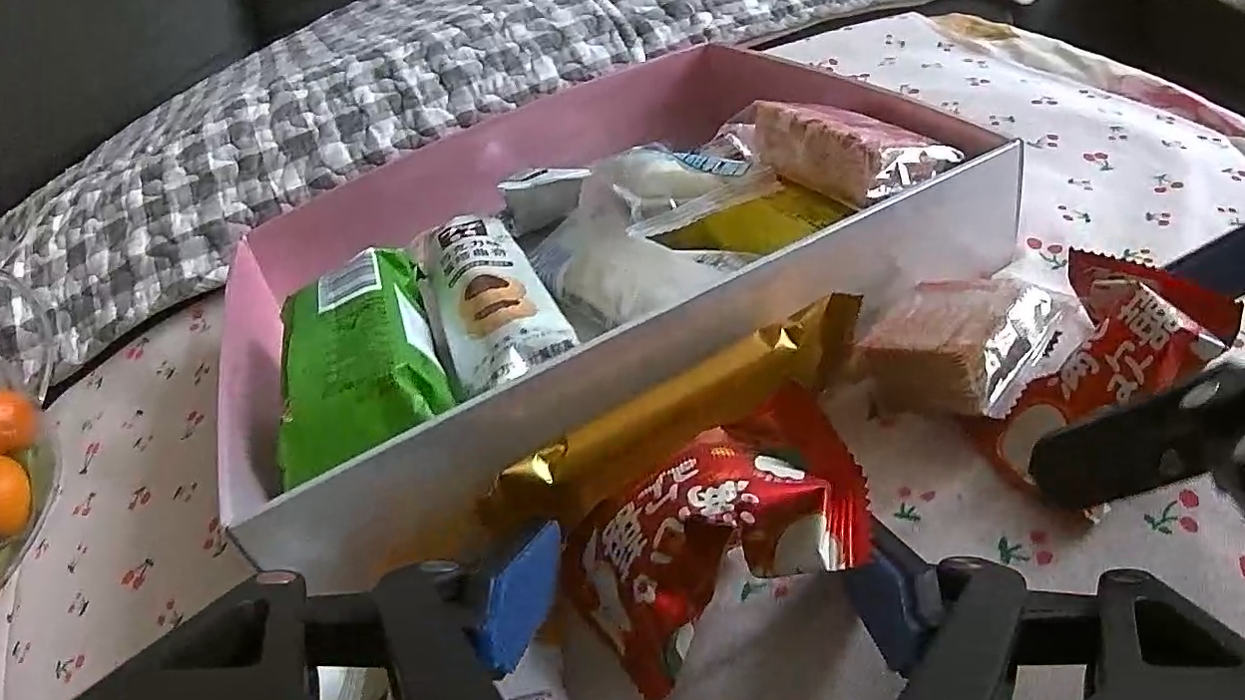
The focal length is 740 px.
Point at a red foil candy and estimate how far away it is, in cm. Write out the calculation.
Location: (773, 483)
Endpoints: (595, 628), (848, 452)
Apparent size = √((848 - 595)² + (628 - 452)²) = 308 px
Real size ≈ 6.3 cm
Depth = focal length · real size / apparent size = 740 · 6.3 / 308 = 15.1 cm
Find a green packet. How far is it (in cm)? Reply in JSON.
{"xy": [363, 375], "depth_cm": 18.1}
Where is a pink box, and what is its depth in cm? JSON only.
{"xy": [402, 501], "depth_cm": 16.1}
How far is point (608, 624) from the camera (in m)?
0.14
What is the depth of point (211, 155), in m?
0.34
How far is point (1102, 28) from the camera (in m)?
0.55
